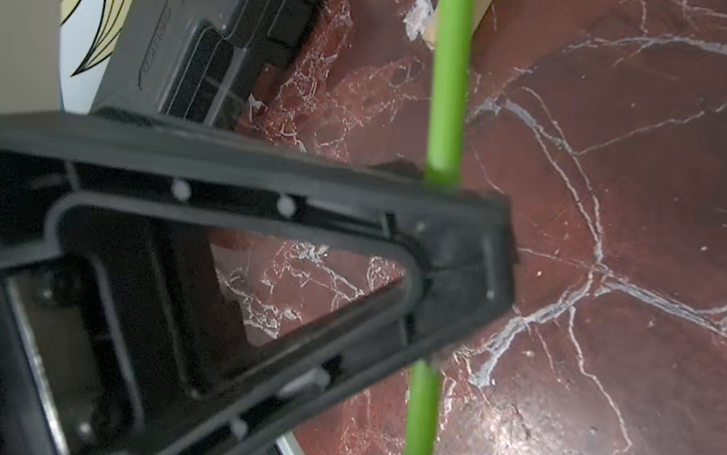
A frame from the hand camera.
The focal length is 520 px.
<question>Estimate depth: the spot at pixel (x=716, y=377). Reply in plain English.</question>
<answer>I'd say 0.205 m.</answer>
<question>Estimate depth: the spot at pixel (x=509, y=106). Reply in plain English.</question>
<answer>I'd say 0.284 m.</answer>
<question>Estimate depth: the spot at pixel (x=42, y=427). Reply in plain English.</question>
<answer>I'd say 0.077 m.</answer>
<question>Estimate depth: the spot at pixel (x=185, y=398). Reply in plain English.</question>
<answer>I'd say 0.092 m.</answer>
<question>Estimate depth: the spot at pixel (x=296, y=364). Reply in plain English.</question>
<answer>I'd say 0.081 m.</answer>
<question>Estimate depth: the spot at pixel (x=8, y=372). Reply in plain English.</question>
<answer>I'd say 0.077 m.</answer>
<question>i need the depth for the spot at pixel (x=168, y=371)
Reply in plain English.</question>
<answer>About 0.090 m.</answer>
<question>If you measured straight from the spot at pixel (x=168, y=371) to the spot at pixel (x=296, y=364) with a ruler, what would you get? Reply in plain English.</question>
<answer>Best guess: 0.026 m.</answer>
